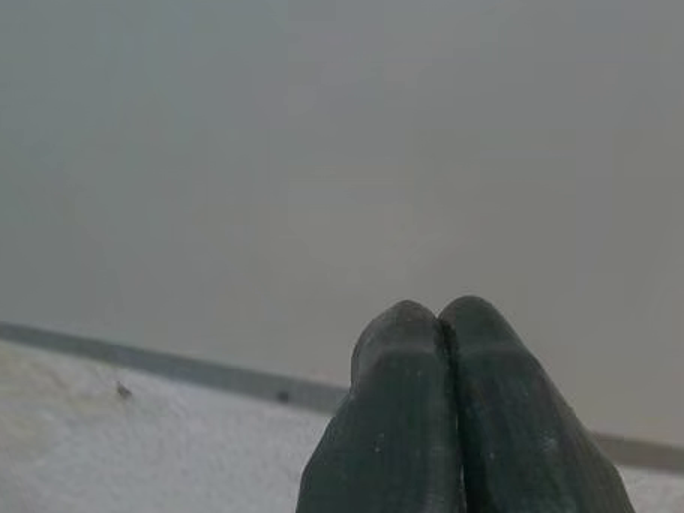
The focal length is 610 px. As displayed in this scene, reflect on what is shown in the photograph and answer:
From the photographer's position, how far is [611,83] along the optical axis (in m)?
0.099

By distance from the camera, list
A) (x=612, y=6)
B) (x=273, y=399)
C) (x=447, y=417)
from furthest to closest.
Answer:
(x=273, y=399) → (x=612, y=6) → (x=447, y=417)

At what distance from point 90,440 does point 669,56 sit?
14.7cm

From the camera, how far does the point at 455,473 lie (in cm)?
5.9

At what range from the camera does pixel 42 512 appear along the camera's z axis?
15.8 centimetres

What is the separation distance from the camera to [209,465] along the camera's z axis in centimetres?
14.1

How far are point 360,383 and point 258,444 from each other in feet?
0.239

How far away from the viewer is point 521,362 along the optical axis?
0.233 feet

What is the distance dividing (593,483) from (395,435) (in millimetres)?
20

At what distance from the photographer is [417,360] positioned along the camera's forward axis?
0.233 ft

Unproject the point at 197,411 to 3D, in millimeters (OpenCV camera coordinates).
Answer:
(-33, 36, 140)

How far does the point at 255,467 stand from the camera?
0.137 metres

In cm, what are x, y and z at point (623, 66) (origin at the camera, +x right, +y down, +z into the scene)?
(4.6, -3.1, 9.8)

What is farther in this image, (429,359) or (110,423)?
(110,423)

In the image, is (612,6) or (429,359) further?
(612,6)

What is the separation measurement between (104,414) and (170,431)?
0.69 inches

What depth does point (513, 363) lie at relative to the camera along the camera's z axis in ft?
0.230

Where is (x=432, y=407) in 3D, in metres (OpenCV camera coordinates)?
(0.010, 0.016, 0.065)

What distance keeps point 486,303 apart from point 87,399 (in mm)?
102

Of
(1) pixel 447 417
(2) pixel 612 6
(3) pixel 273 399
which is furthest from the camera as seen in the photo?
(3) pixel 273 399

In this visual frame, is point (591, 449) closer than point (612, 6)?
Yes

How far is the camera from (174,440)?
0.466 feet

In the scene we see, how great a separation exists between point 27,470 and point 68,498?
1.3cm
